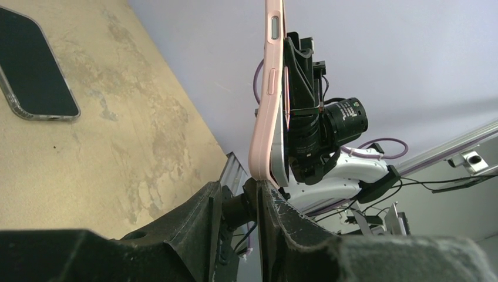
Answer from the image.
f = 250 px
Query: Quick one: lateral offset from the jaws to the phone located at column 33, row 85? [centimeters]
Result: Left 24.7 cm.
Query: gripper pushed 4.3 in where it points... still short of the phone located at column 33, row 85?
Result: Yes.
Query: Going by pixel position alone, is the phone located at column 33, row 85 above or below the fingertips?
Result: Above.
